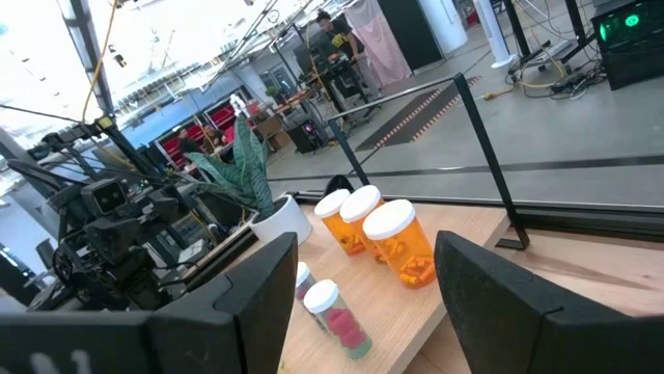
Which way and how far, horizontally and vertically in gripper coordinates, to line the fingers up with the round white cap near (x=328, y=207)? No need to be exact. 2 cm left; 10 cm down
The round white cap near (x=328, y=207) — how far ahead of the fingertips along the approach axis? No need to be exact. Approx. 25 cm
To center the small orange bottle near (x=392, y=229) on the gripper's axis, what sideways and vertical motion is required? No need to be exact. 3 cm right; 7 cm down
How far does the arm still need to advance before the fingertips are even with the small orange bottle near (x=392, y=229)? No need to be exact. Approx. 14 cm
